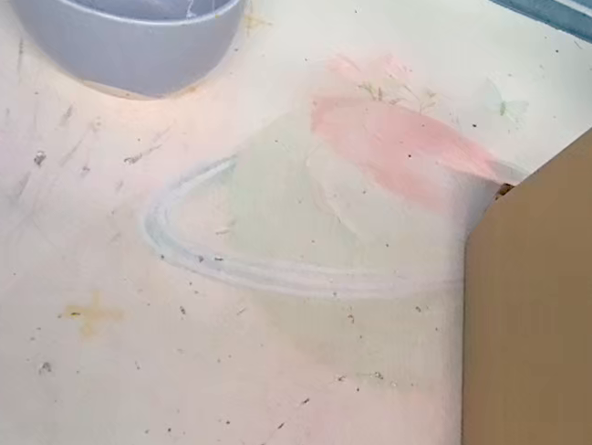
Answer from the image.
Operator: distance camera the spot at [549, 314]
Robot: 0.268 m
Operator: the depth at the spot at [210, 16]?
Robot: 0.329 m
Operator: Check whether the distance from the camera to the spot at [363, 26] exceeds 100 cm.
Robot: nope
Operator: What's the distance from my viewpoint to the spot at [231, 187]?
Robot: 0.374 m
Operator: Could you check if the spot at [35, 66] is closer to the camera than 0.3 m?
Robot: nope
